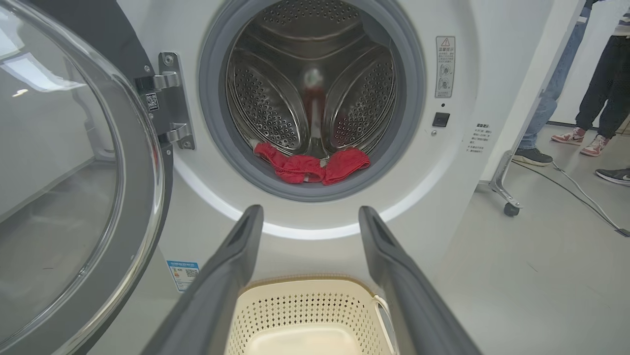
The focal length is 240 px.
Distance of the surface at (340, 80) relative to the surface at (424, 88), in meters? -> approximately 0.384 m
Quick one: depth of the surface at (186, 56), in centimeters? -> approximately 31.5 cm
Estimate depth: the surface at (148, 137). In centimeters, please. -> approximately 21.6 cm
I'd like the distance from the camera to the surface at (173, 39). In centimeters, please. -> approximately 30.0 cm
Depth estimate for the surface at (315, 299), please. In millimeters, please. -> approximately 500 mm
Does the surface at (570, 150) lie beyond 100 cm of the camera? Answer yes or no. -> yes
